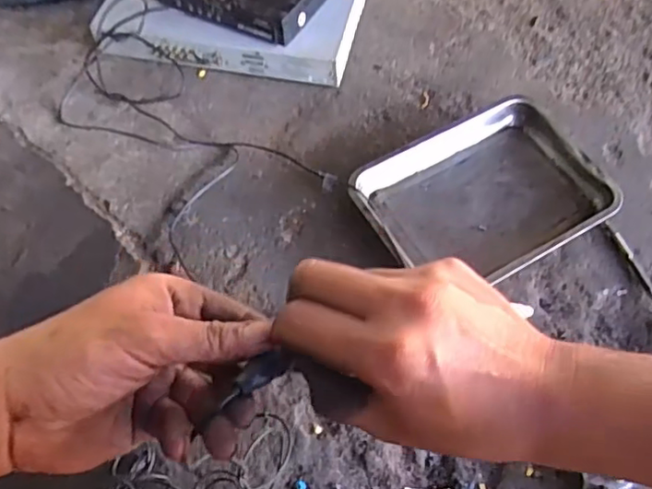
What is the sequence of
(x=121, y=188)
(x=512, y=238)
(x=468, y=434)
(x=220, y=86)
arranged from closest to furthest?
(x=468, y=434) → (x=512, y=238) → (x=121, y=188) → (x=220, y=86)

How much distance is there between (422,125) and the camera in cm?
100.9

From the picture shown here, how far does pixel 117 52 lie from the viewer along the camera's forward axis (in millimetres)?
1094

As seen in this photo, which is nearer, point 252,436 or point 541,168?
point 252,436

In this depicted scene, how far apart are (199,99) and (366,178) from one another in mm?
338

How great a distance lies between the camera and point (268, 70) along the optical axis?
107.2cm

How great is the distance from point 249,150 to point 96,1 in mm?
437

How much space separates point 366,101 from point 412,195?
0.708 feet

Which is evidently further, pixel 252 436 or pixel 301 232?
pixel 301 232

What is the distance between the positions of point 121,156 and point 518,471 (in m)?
0.750

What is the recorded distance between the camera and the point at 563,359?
272 mm

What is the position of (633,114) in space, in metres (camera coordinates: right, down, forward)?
(0.519, -0.221, 0.986)

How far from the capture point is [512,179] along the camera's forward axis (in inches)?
36.81

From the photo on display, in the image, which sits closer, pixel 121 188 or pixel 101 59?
pixel 121 188

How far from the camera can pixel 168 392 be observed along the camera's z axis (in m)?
0.332

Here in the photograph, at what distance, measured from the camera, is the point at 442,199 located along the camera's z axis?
36.48 inches

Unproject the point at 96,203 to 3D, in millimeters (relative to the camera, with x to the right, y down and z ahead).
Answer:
(-334, -59, 944)

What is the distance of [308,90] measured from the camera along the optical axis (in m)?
1.080

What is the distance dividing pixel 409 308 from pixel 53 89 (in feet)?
3.309

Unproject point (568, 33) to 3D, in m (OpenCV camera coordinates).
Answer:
(0.446, -0.388, 1.093)

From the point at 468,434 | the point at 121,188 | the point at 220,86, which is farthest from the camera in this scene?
the point at 220,86

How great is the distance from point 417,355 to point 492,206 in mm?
714

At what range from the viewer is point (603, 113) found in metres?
0.992
